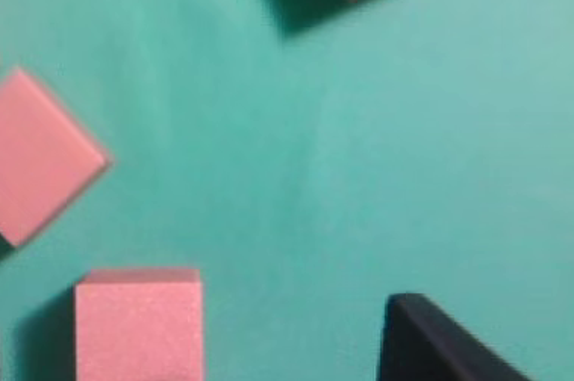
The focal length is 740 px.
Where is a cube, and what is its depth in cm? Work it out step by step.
Location: (138, 315)
Opposite edges: (77, 342), (202, 339)
Apparent size = √((202 - 77)² + (342 - 339)²) = 125 px
Real size ≈ 3.0 cm
Distance from the camera = focal length × real size / apparent size = 740 × 3.0 / 125 = 17.8 cm
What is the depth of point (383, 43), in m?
0.207
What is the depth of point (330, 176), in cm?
20.7
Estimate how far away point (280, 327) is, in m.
0.207
